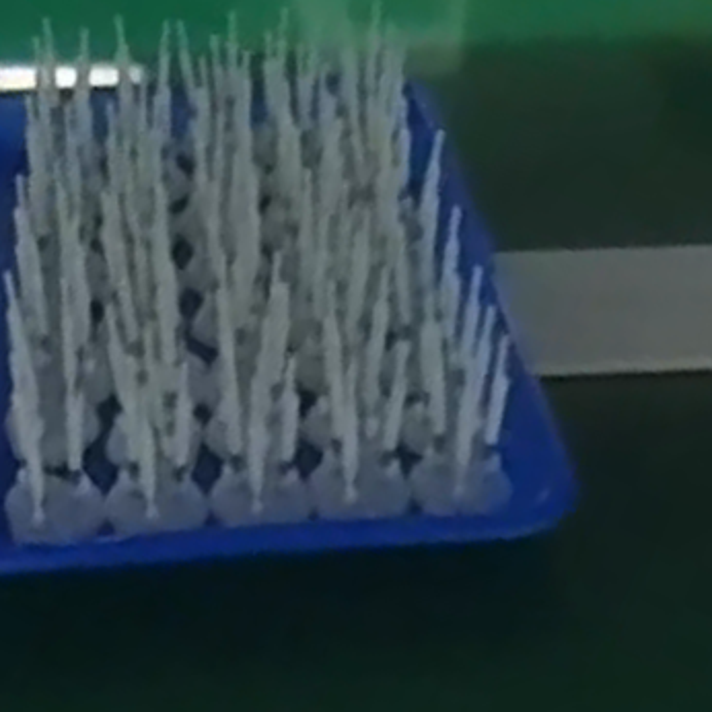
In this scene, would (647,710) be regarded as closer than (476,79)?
Yes

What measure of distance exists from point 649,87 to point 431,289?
3.106ft

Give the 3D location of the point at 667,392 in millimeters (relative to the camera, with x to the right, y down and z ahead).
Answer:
(160, 18, 837)

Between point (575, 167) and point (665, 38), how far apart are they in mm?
150

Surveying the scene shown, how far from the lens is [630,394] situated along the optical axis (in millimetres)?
842

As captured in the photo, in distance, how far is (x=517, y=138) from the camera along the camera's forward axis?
152.3 cm

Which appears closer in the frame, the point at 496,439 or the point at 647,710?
the point at 496,439

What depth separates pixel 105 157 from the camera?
0.68m

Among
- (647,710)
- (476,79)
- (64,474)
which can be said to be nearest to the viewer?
(64,474)

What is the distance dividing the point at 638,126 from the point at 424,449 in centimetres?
100.1

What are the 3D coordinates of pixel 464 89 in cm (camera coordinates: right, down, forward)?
(10.2, -25.2, 148.5)

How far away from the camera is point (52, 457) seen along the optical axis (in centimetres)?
58.5

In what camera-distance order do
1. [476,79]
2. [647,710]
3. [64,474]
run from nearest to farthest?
[64,474], [647,710], [476,79]

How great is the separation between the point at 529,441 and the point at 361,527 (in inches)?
2.77

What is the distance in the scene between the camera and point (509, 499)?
1.946ft

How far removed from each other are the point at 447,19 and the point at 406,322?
1.924 ft

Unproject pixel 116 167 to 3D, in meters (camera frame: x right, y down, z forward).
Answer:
(-0.105, -0.083, 0.680)

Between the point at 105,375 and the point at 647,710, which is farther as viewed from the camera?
the point at 647,710

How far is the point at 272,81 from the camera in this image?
2.447ft

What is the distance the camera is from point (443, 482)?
601mm

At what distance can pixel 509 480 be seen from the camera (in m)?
0.59

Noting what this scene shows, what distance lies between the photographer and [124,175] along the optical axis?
677 mm

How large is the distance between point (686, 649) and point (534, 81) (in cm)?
78.2
